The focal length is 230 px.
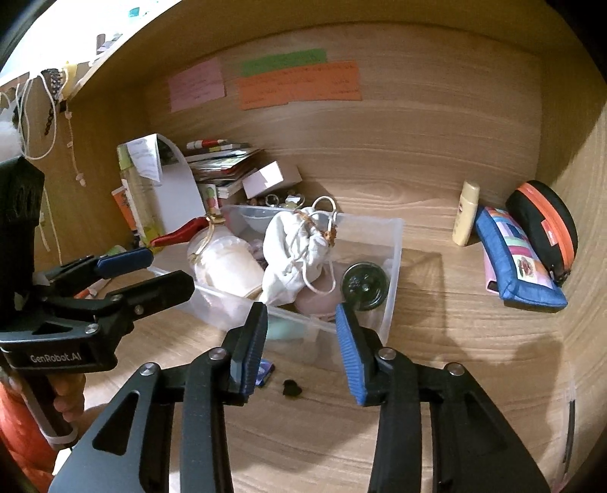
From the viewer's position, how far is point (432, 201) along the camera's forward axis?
1.119ft

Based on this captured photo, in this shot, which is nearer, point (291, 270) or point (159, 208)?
point (291, 270)

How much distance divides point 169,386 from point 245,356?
3.1 centimetres

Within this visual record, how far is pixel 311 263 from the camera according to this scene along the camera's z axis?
0.189 metres

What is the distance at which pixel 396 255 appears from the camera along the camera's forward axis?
7.82 inches

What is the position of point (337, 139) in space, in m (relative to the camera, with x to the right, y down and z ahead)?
(0.060, -0.180, 0.341)

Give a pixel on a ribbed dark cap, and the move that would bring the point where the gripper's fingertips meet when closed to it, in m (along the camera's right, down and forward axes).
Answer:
(364, 283), offset (0.052, -0.011, 0.056)

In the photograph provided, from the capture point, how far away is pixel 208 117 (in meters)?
0.379

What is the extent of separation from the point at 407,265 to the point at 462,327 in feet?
0.396

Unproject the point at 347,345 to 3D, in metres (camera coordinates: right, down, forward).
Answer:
(0.021, 0.040, 0.094)

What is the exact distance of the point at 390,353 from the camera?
3.03 inches

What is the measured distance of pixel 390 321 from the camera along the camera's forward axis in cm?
14.0

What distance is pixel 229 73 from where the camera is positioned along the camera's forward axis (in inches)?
12.43

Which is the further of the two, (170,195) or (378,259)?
(170,195)

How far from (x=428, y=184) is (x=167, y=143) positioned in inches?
15.78

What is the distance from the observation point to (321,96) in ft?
1.004

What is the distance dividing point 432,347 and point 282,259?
0.561ft

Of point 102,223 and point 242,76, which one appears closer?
point 242,76
